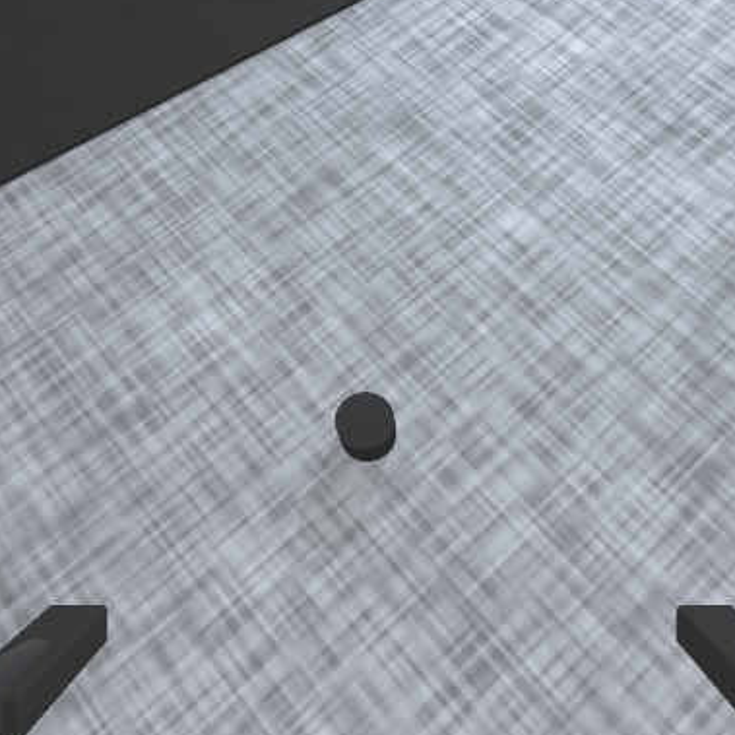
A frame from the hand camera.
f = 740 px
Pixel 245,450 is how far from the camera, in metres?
It's 0.282 metres away.

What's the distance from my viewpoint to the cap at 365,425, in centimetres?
Roughly 26.4 centimetres from the viewpoint.

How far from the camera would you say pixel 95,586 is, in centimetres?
Around 26.7 centimetres.

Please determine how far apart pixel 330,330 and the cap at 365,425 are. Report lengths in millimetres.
Best guess: 51 millimetres.

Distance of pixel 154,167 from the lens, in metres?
0.336 metres, roughly.

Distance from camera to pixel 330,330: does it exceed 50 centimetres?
no

